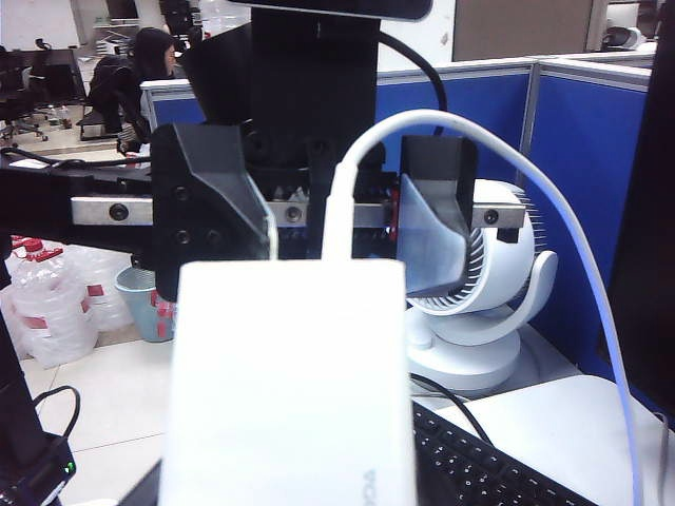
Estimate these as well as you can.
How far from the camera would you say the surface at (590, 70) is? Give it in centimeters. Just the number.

61.8

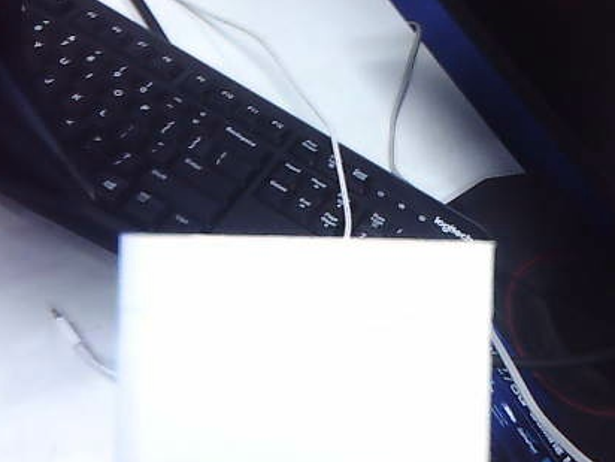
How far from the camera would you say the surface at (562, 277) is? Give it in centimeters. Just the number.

48.9

